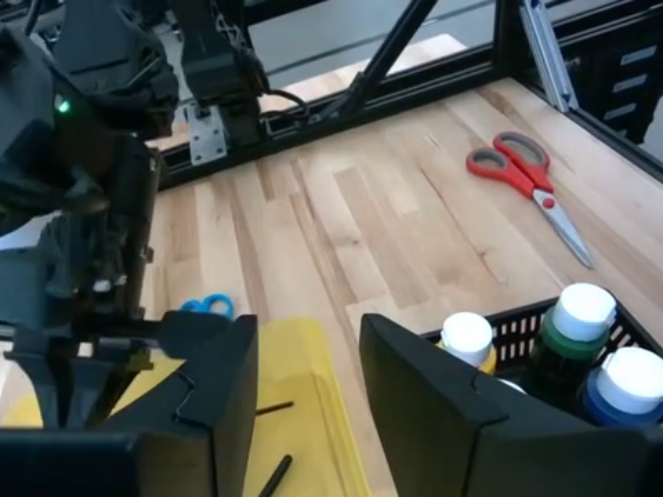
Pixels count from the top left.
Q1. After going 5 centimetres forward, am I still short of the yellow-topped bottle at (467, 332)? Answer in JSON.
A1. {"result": true}

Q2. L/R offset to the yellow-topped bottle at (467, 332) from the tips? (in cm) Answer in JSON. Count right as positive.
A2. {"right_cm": 10.2}

